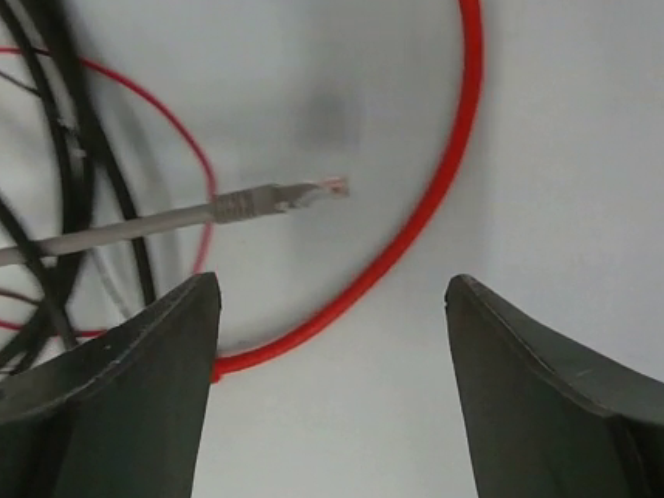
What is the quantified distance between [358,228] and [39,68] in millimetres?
121

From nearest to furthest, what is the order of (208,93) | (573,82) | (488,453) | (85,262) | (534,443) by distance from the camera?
(534,443) < (488,453) < (573,82) < (208,93) < (85,262)

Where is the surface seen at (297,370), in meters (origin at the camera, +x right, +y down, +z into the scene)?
(-0.013, 0.046, 0.232)

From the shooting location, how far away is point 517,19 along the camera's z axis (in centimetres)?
17.2

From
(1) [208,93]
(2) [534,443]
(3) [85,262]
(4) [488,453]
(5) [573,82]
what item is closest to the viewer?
(2) [534,443]

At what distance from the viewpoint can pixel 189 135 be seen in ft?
0.677

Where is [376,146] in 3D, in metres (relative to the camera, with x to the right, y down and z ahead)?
(0.014, -0.033, 0.194)

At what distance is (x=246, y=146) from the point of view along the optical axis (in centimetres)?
20.4

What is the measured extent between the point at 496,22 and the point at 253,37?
75mm

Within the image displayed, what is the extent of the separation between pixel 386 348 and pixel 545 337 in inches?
4.86

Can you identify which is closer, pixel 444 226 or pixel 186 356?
pixel 186 356

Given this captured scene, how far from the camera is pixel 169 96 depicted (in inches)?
7.99

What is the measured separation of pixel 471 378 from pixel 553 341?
0.027 meters

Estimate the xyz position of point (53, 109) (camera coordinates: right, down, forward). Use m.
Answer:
(-0.096, -0.048, 0.206)

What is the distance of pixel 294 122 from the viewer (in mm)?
197

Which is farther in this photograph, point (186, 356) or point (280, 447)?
point (280, 447)

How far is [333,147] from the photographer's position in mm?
197

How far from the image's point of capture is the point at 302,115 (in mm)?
196

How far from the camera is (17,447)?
57mm

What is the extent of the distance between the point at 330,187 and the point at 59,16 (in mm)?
106

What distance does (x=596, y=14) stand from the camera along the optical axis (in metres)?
0.167

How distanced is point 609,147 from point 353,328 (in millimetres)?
104

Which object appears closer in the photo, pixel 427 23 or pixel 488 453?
pixel 488 453
